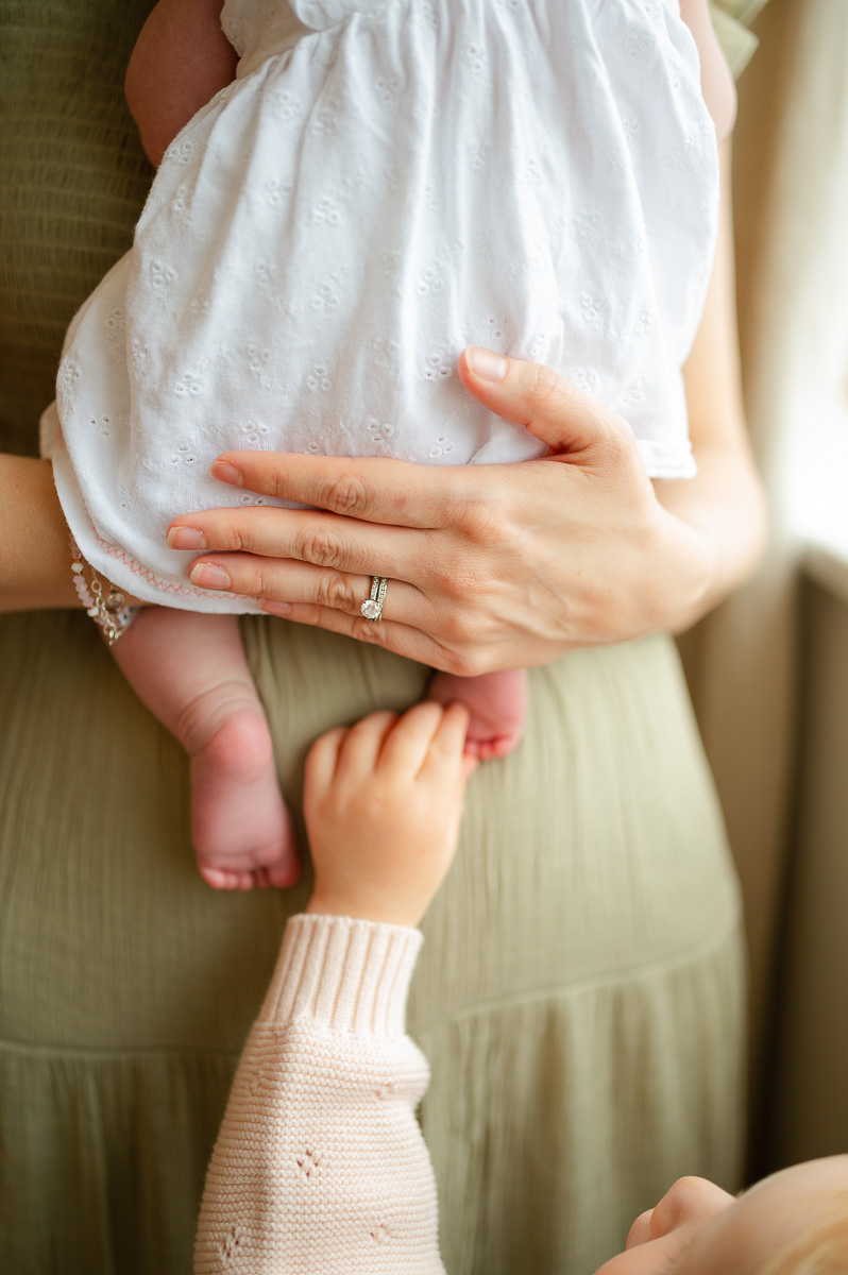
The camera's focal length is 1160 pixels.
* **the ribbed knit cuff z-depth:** 38.8 cm
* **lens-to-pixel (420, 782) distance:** 41.3 cm
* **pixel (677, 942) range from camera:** 47.2 cm
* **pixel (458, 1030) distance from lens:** 43.2 cm
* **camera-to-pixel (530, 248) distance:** 36.1 cm
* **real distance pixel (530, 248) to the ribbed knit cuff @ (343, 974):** 24.4 cm
